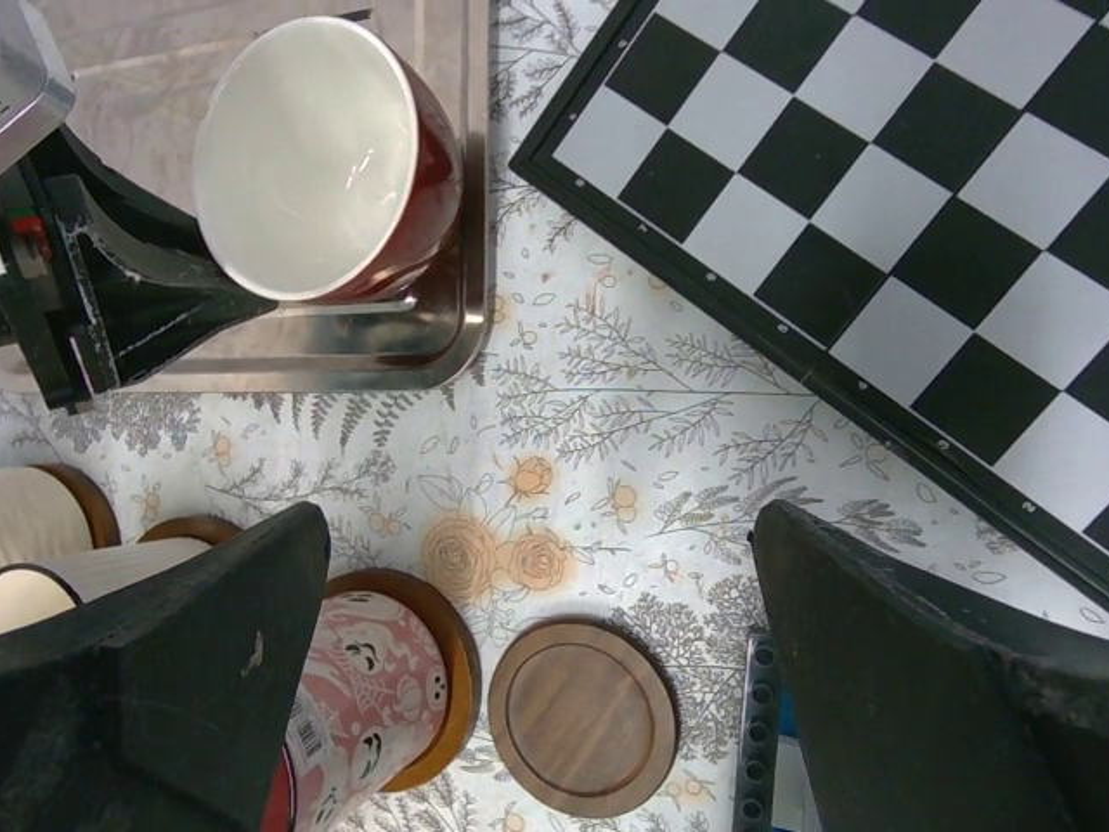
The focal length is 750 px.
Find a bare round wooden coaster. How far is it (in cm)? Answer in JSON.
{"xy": [581, 716], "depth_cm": 33.8}
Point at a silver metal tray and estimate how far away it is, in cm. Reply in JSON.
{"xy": [447, 338], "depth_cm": 36.1}
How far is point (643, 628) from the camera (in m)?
0.334
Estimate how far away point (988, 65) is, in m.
0.269
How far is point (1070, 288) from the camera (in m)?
0.261
